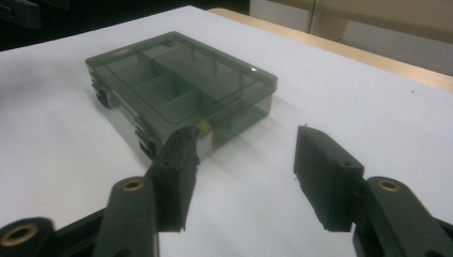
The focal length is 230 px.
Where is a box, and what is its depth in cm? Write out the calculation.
Location: (180, 85)
Edge pixels: (127, 113), (262, 70)
Span in the image = √((262 − 127)² + (113 − 70)²) = 142 px
Real span ≈ 14.9 cm
Depth = focal length × real span ÷ span in the image = 230 × 14.9 ÷ 142 = 24.1 cm
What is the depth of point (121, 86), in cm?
24.3
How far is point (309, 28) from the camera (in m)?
1.742
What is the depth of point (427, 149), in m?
0.224
